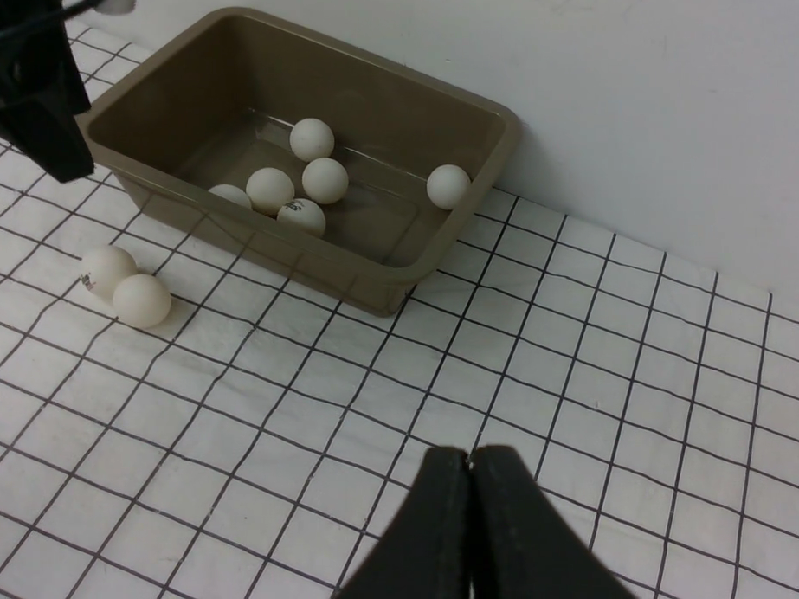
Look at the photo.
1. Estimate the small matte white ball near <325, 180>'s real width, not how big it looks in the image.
About 3.9 centimeters
